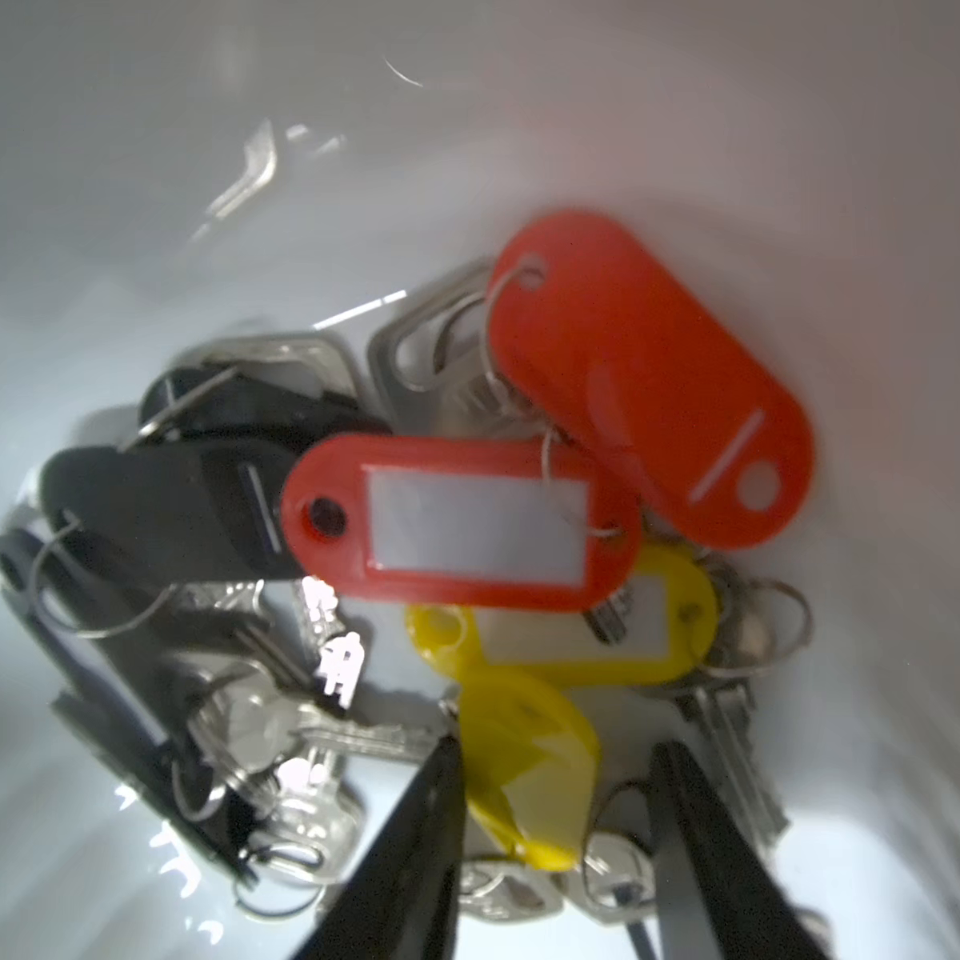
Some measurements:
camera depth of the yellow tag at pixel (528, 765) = 0.085 m
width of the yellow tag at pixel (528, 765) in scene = 0.022 m
